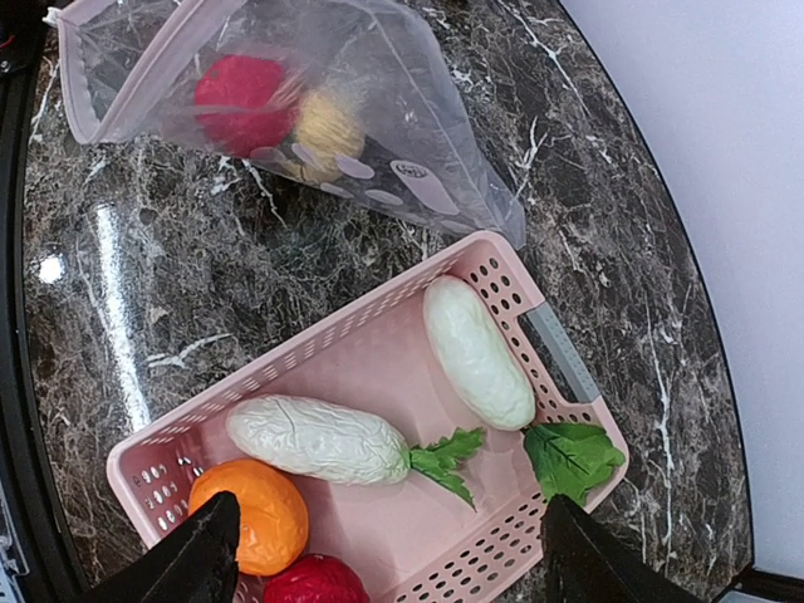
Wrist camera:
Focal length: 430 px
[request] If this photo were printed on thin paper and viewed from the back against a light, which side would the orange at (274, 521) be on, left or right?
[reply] right
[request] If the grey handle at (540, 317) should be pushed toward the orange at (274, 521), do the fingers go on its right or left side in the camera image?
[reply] right
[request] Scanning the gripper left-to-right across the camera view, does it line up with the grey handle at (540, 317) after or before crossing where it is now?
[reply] after
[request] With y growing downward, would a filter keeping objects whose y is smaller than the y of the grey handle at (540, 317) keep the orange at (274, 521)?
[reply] no
